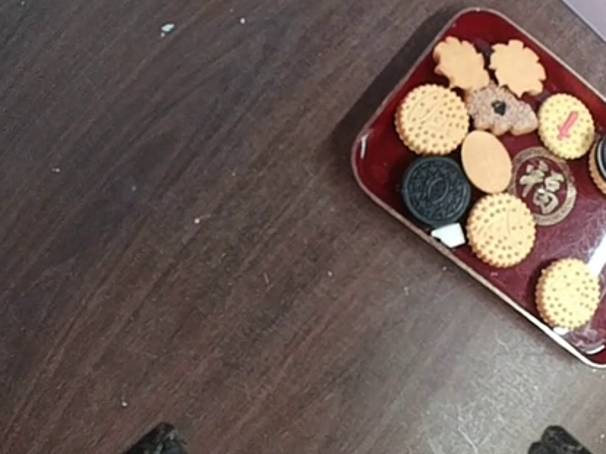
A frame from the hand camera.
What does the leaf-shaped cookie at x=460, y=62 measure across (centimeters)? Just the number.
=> 4.1
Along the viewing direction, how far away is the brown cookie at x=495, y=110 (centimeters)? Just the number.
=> 32.2
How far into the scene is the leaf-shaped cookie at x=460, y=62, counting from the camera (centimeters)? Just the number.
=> 32.0
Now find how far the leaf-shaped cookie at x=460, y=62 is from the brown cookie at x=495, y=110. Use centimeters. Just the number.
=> 4.1
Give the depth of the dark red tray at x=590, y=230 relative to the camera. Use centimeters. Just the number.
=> 32.6
